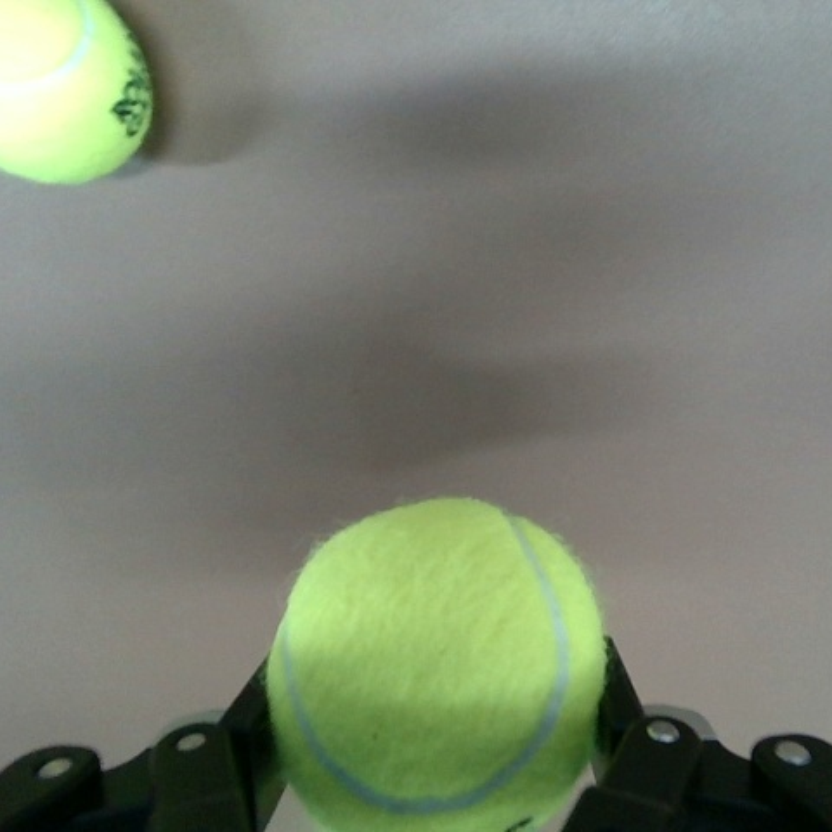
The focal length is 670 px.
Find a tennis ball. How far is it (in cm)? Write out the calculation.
Position in the image: (437, 663)
Edges: (267, 664), (604, 664)
Span in the image = 604 - 267 = 337 px
True span: about 6.5 cm
Distance from the camera = focal length * true span / span in the image = 670 * 6.5 / 337 = 12.9 cm
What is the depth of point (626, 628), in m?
0.366
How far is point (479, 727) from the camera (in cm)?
11.6
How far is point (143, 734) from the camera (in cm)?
47.0
